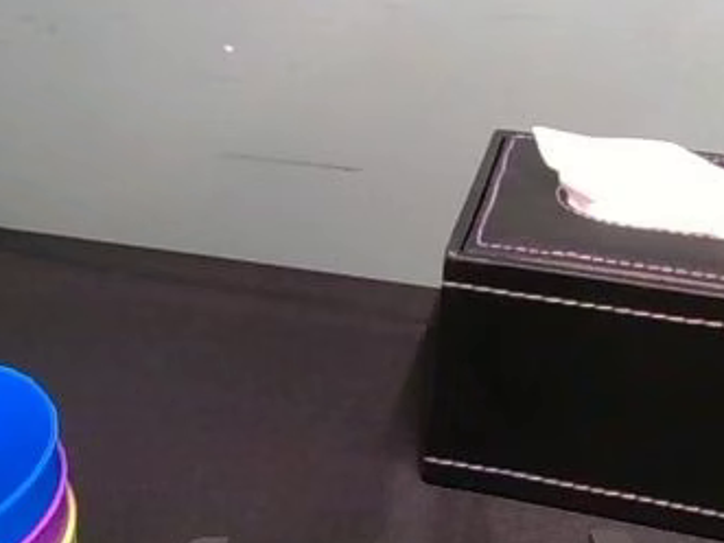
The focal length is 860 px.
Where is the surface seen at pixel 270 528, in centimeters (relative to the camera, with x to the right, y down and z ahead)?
(-3.2, 9.0, 29.4)

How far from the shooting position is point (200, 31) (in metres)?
0.691

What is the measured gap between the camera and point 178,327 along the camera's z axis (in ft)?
1.331

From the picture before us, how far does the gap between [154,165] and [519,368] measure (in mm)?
540

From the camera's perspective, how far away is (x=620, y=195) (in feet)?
0.986

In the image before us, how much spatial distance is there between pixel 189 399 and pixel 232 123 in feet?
1.321

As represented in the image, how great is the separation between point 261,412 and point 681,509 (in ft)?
0.538

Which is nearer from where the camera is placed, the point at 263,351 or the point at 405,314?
the point at 263,351

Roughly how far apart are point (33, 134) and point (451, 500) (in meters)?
0.600

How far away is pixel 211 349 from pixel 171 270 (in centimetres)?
7.8

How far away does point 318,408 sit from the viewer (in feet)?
1.163

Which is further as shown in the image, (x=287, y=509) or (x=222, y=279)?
(x=222, y=279)

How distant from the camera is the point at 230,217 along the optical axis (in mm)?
758

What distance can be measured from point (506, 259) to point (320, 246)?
48.8 cm

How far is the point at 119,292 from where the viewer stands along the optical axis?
43.0cm

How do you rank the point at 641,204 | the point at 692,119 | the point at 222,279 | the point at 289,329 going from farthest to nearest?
the point at 692,119 > the point at 222,279 > the point at 289,329 > the point at 641,204

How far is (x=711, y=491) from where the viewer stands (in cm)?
28.6

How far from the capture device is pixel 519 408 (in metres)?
0.290

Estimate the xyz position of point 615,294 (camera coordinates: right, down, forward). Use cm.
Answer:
(7.7, 0.7, 26.2)

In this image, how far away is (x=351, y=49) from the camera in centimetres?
66.7

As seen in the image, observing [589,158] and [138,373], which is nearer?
[589,158]

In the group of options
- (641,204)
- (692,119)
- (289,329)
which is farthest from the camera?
(692,119)

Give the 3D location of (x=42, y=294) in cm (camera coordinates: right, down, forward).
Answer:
(-15.9, 1.2, 42.8)
